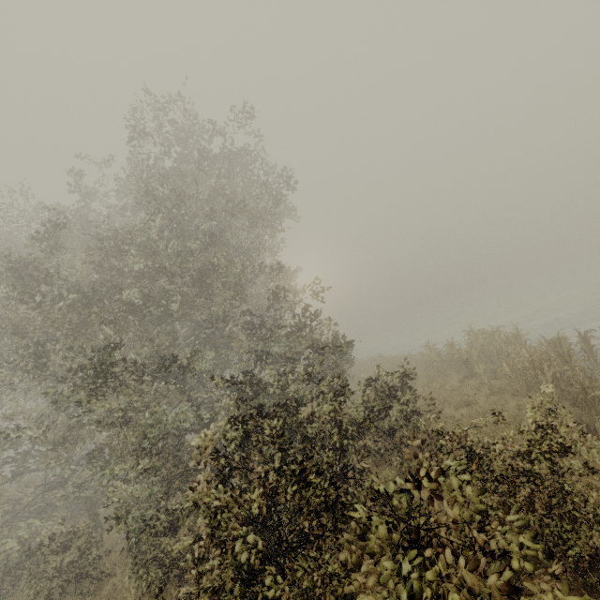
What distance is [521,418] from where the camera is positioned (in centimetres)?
1003

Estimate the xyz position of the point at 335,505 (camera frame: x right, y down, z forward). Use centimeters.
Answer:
(53, 310, 452)

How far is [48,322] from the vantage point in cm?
778

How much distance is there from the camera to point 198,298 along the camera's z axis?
985cm

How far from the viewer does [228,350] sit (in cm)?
1474

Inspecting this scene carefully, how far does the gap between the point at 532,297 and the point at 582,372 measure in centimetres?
2650

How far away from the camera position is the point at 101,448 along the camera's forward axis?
33.4 ft

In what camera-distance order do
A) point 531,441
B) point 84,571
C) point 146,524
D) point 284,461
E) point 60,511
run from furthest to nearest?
1. point 60,511
2. point 84,571
3. point 146,524
4. point 284,461
5. point 531,441

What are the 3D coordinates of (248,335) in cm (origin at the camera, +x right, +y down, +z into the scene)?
(-187, 128, 1095)

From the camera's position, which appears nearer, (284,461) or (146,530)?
(284,461)

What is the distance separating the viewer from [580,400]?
8812mm

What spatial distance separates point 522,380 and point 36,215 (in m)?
24.6

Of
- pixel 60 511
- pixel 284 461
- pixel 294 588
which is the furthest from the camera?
pixel 60 511

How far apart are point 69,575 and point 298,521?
9472 mm

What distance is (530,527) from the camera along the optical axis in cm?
498

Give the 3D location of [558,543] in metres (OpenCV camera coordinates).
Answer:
(4.43, 4.17, 5.14)

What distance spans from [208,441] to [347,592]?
256 cm

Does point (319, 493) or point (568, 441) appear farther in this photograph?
point (568, 441)

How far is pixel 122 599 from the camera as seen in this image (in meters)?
8.86

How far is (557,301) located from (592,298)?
3520 millimetres

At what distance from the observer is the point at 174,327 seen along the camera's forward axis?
1107 cm

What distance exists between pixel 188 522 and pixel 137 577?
1.69 metres

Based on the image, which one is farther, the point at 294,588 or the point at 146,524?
the point at 146,524
